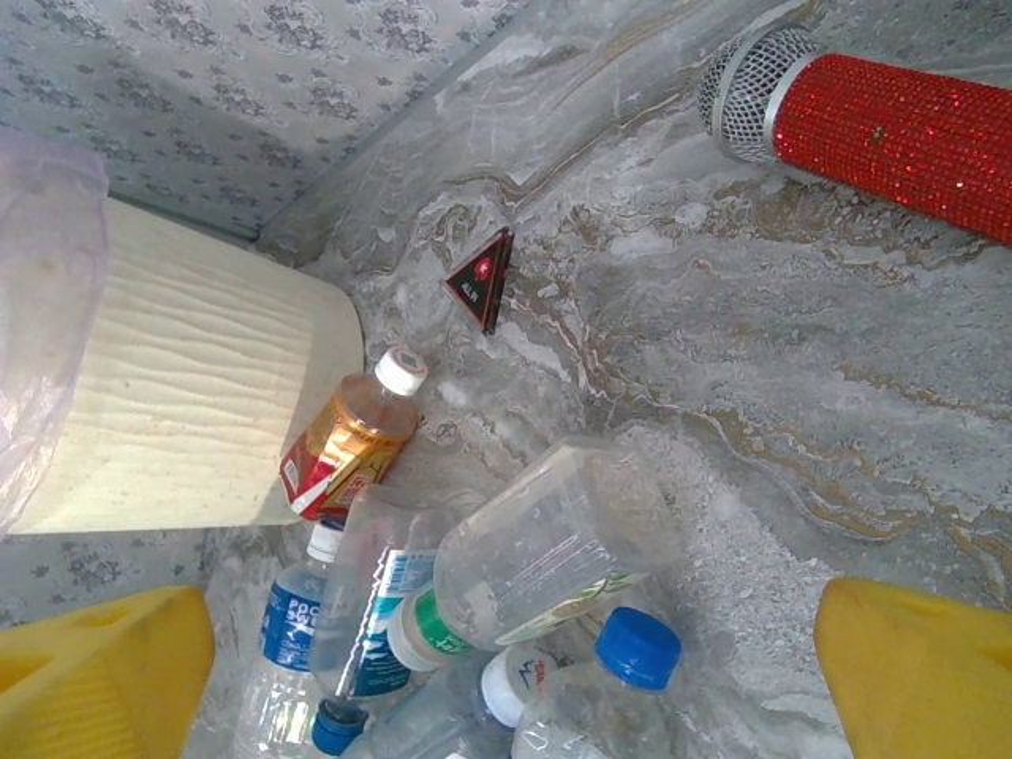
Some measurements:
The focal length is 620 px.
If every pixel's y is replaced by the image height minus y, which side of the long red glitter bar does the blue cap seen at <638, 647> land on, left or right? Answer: left
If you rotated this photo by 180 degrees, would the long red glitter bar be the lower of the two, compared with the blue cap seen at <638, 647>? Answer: yes
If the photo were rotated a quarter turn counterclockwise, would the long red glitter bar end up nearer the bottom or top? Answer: top
